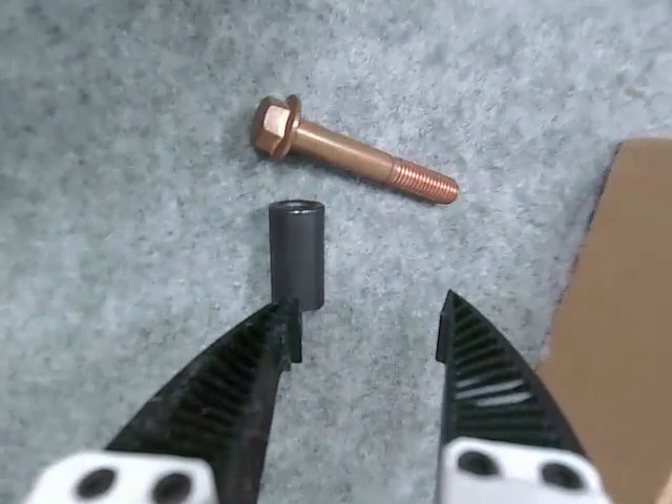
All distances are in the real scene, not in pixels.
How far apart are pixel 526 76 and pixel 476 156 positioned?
3.4cm

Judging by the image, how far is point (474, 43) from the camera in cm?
16.6

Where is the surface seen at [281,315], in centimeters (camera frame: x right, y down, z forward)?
(-1.2, 1.8, 12.3)

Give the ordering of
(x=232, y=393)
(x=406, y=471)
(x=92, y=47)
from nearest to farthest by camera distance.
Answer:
(x=232, y=393), (x=92, y=47), (x=406, y=471)

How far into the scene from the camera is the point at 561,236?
0.648 ft

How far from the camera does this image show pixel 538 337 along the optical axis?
0.673 feet

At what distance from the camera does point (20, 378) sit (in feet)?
0.49

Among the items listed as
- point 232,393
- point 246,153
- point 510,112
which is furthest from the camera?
point 510,112

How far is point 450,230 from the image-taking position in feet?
0.60

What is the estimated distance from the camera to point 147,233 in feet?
0.49

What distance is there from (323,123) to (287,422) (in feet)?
0.37

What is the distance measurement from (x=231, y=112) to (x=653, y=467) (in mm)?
175

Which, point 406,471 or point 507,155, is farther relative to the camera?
point 406,471

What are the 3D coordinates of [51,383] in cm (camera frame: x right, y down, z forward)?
(-8.9, 4.4, 15.4)

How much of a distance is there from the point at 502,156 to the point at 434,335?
0.245 ft

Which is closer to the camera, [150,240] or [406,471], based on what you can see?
[150,240]

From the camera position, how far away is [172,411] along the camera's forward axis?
9.1 cm

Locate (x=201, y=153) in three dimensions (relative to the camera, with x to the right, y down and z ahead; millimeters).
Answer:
(-40, -29, 149)

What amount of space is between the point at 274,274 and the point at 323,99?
0.194 feet

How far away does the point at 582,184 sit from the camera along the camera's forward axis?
7.62 inches

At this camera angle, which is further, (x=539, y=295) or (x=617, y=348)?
(x=539, y=295)

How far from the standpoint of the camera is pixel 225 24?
14.1 centimetres

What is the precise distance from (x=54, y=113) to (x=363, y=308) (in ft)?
0.39
